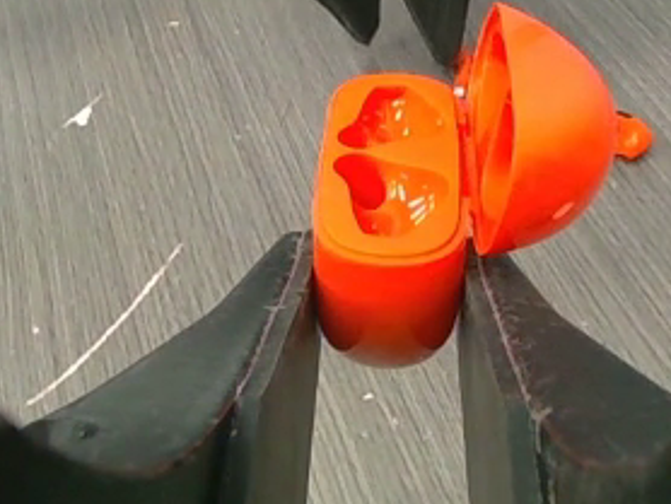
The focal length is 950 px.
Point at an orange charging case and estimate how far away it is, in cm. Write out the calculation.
Location: (493, 157)
Edge pixels: (317, 286), (571, 46)
Apparent size = sqrt((571 - 317)^2 + (286 - 46)^2) = 349 px
True size: about 4.5 cm
Distance = focal length * true size / apparent size = 950 * 4.5 / 349 = 12.2 cm
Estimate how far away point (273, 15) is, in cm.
46.4
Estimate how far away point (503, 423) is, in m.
0.08
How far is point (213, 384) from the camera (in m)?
0.09
